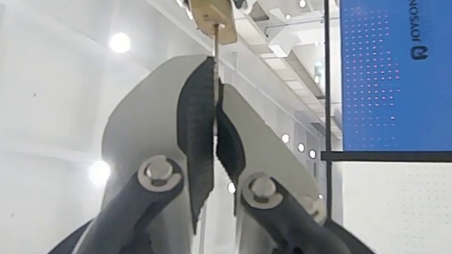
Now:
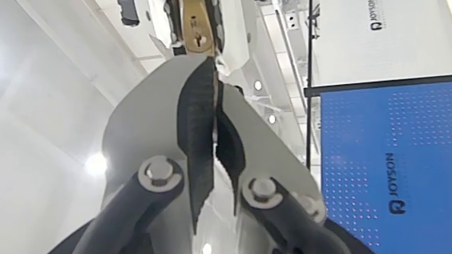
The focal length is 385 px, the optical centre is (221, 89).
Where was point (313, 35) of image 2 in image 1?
out of view
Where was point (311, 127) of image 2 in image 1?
out of view
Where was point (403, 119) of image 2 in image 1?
out of view
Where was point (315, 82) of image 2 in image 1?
out of view
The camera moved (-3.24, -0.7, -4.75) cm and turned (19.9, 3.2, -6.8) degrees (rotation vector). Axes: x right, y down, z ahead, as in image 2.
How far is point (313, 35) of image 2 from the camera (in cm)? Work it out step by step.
Same point in image 1: out of view, so can't triangulate
Depth by eye ≈ 312.8 cm
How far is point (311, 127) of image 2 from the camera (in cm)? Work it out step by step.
Same point in image 1: out of view, so can't triangulate
Depth by eye ≈ 266.8 cm
